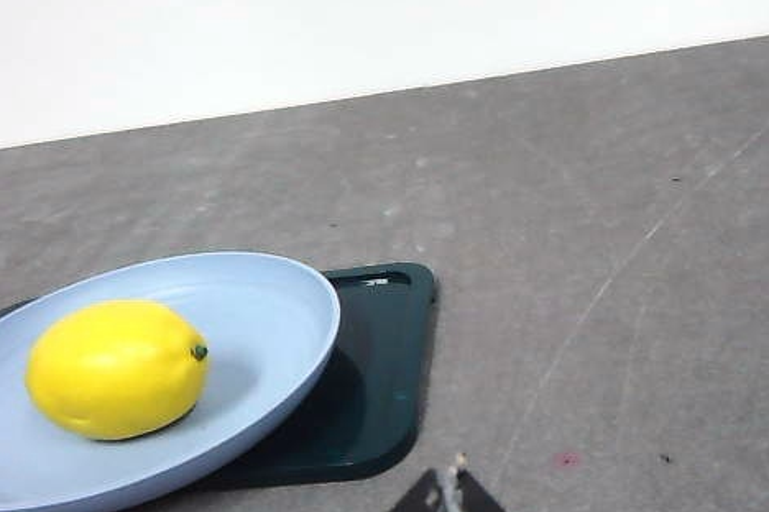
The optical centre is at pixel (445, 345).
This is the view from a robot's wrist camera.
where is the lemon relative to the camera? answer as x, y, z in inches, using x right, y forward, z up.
(-5.2, 11.8, -0.4)

